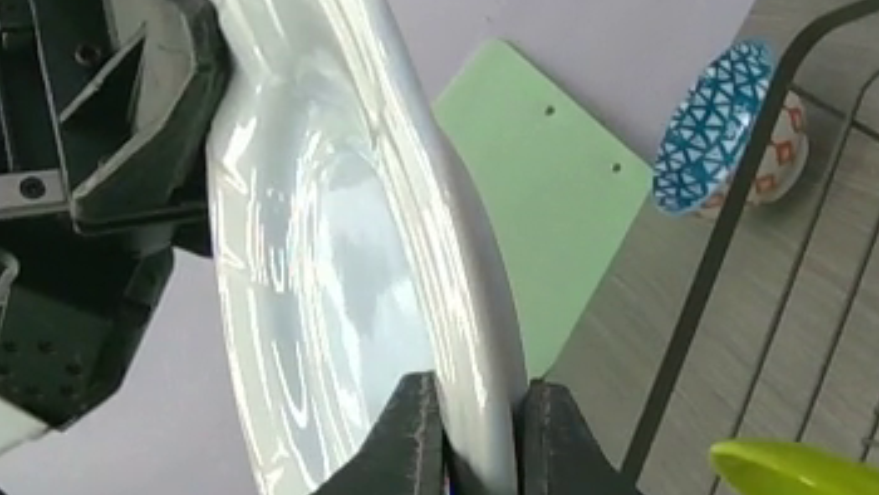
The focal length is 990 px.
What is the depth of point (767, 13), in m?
0.718
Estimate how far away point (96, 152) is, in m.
0.236
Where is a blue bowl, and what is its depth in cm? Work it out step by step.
Pixel: (706, 131)
Opposite edges: (668, 213), (753, 42)
Apparent size = sqrt((753 - 668)**2 + (213 - 42)**2) = 191 px
Real size ~ 11.6 cm
Distance from the camera = focal length * real size / apparent size = 990 * 11.6 / 191 = 60.1 cm
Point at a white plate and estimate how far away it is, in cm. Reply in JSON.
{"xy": [355, 255], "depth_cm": 18.9}
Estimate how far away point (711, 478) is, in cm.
54.2
